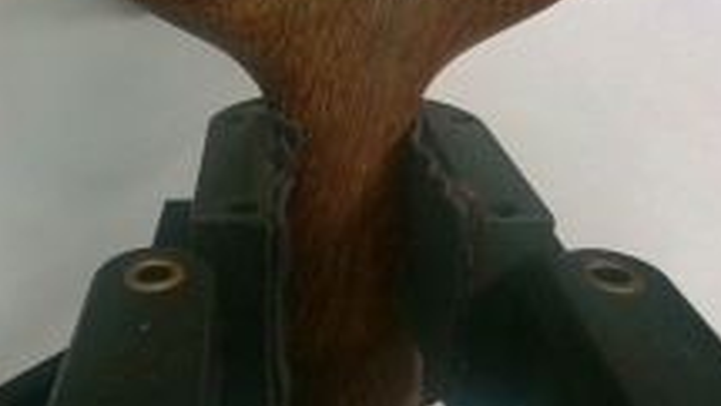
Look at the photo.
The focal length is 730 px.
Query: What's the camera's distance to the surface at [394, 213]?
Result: Maybe 9.2 centimeters.
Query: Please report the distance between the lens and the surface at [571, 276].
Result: Somewhere near 7.4 centimeters.
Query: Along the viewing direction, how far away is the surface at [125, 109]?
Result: The camera is 21.8 centimeters from the surface at [125, 109].
